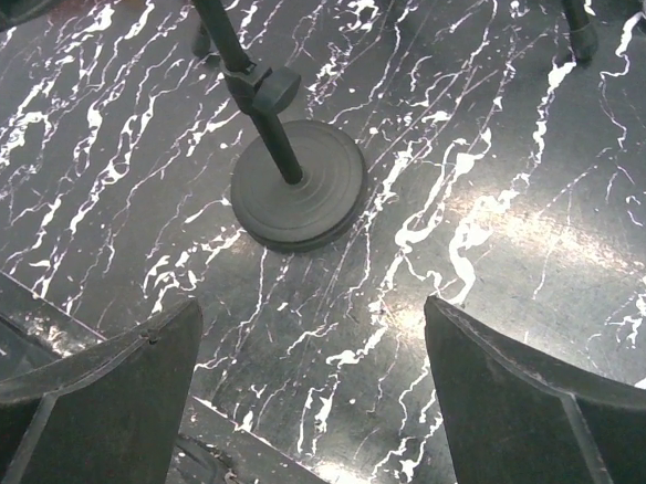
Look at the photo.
> How far is the spot at (616, 335) from where the picture was taken in millimetres?
279
> how far away is the spot at (584, 239) from the camera in this shot
Measure in millimetres.
305
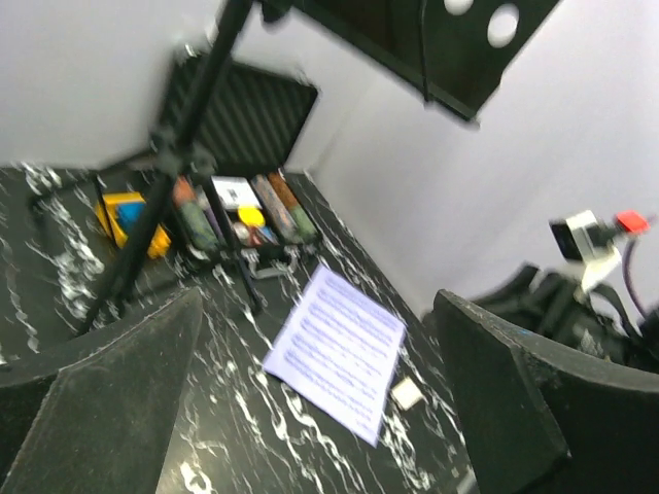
> How far is the spot at (579, 183) from where the picture was taken in millimetres?
662
> how far away is the spot at (489, 58) from the camera in this shot
Measure in millimetres.
304
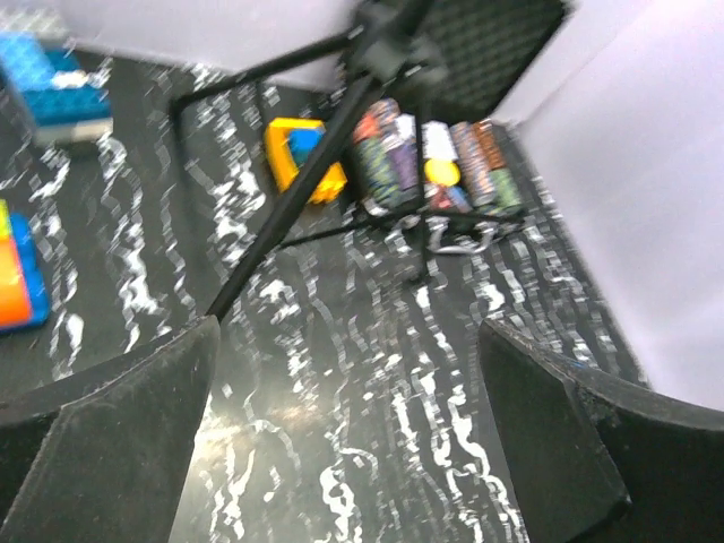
> How far is the spot at (286, 34) from where the picture was taken in millimetres?
565
> how far away is the spot at (384, 203) from the camera in this shot
Measure in millimetres.
547
